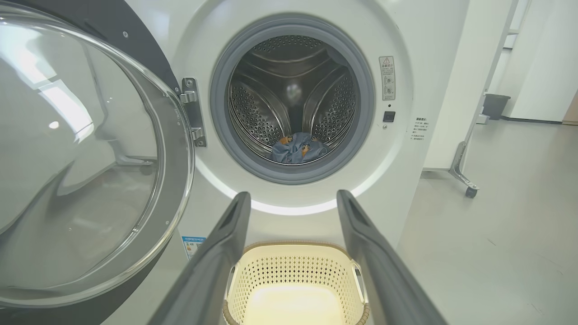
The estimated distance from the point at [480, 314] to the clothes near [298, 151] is 69.9 centimetres.
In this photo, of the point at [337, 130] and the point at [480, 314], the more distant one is the point at [480, 314].
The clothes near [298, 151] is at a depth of 47.5 centimetres.
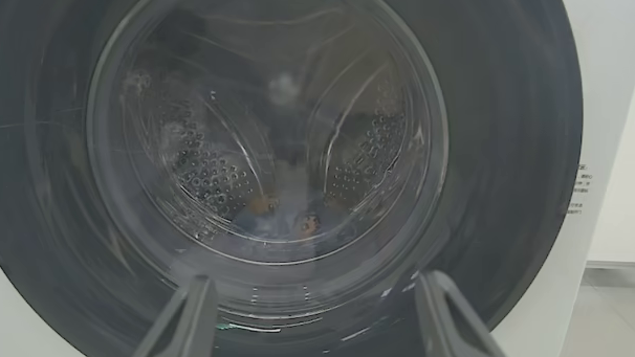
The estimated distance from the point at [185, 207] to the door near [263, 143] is 9.0 centimetres.
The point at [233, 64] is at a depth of 41.1 centimetres.
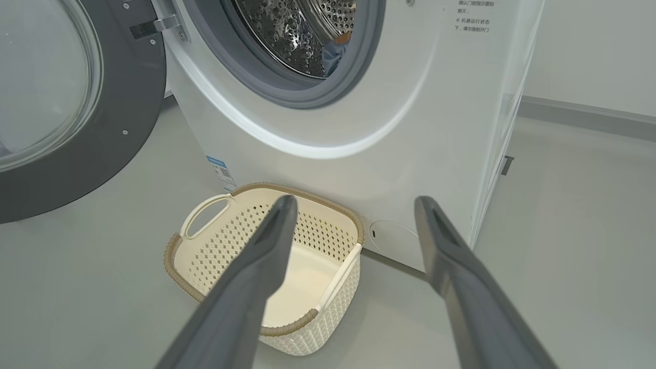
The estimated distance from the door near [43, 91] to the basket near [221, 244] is 32.3 centimetres.
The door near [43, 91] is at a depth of 37.8 centimetres.
